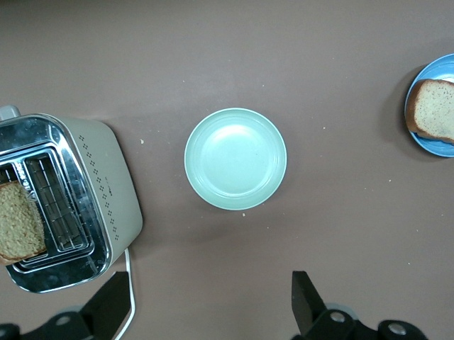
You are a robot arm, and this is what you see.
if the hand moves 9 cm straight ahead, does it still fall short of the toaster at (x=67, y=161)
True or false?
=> true
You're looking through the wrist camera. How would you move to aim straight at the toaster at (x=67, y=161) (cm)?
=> 21 cm left; 6 cm up
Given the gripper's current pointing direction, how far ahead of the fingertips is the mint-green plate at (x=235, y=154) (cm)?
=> 39 cm
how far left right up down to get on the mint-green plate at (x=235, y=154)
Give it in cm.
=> 2 cm right; 7 cm up
